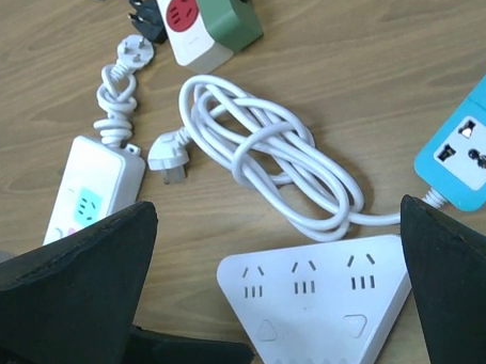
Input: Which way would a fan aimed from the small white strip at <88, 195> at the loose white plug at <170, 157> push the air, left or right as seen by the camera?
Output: right
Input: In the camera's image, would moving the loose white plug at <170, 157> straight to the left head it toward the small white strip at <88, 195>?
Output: yes
